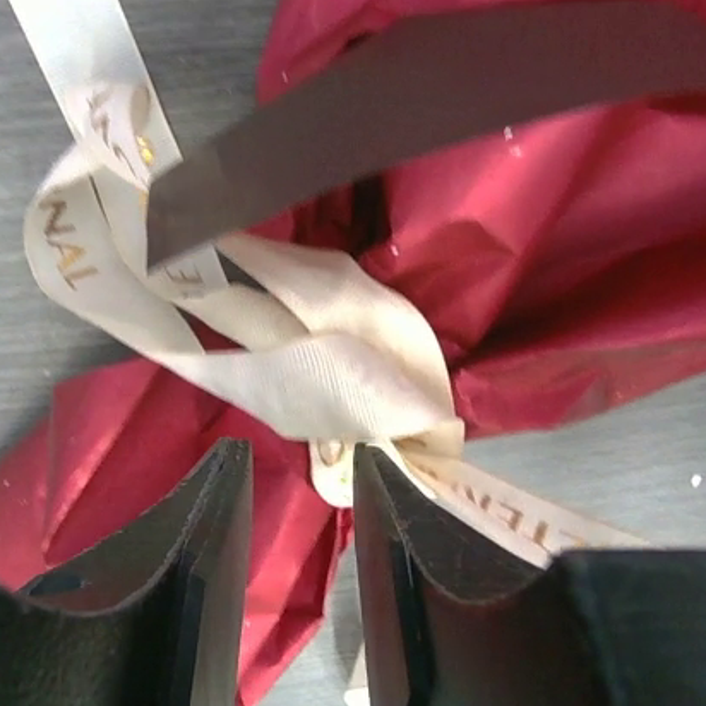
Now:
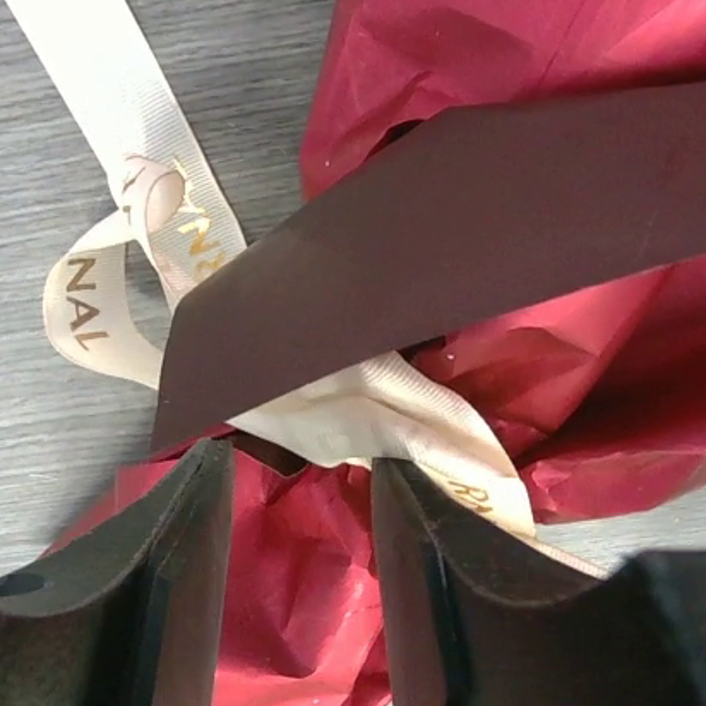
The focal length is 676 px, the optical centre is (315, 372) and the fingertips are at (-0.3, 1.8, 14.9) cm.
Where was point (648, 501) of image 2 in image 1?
[551, 419]
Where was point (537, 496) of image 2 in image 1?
[461, 408]
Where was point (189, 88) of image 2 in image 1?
[143, 20]
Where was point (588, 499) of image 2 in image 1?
[503, 412]
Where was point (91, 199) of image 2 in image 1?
[37, 123]
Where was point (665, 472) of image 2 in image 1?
[565, 389]
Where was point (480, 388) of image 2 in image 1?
[418, 296]
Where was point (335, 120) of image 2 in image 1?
[293, 37]
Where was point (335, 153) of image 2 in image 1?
[292, 69]
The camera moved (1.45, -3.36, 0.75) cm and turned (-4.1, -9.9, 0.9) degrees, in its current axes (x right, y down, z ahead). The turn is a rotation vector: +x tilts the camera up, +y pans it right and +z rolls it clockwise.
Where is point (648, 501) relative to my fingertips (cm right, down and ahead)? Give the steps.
In image 1: (551, 419)
Lens distortion: small
Corrected for the turn = (551, 419) rotated by (4.1, 9.9, -0.9) degrees = (692, 367)
Parallax in y = 367 − 501 = -134 px
Pixels from centre = 367 − 372 = -5 px
Depth = (focal length × move down − pixels from centre × move ahead) ÷ parallax = (676 × (-3.36) − (-5) × 0.75) ÷ (-134) = (-2271.36 − (-3.75)) ÷ (-134) = -2267.61 ÷ (-134) = 16.9 cm
Right of the camera = (x − centre x) × depth ÷ focal length = (648 − 315) × 16.9 ÷ 676 = 8.3 cm
Down from the camera = (y − centre y) × depth ÷ focal length = (501 − 372) × 16.9 ÷ 676 = 3.2 cm
From the fingertips = (right, down, depth) − fingertips = (8.3, 3.2, 16.9) − (-0.3, 1.8, 14.9) = (8.6, 1.4, 2.0) cm
Would closing now pinch that exact spot? no
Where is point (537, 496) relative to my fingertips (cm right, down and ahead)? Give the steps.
In image 1: (461, 408)
Lens distortion: small
Corrected for the turn = (461, 408) rotated by (4.1, 9.9, -0.9) degrees = (589, 357)
Parallax in y = 357 − 496 = -139 px
Pixels from centre = 357 − 372 = -15 px
Depth = (focal length × move down − pixels from centre × move ahead) ÷ parallax = (676 × (-3.36) − (-15) × 0.75) ÷ (-139) = (-2271.36 − (-11.25)) ÷ (-139) = -2260.11 ÷ (-139) = 16.3 cm
Right of the camera = (x − centre x) × depth ÷ focal length = (537 − 315) × 16.3 ÷ 676 = 5.4 cm
Down from the camera = (y − centre y) × depth ÷ focal length = (496 − 372) × 16.3 ÷ 676 = 3.0 cm
From the fingertips = (right, down, depth) − fingertips = (5.4, 3.0, 16.3) − (-0.3, 1.8, 14.9) = (5.7, 1.2, 1.4) cm
Would closing now pinch that exact spot? no
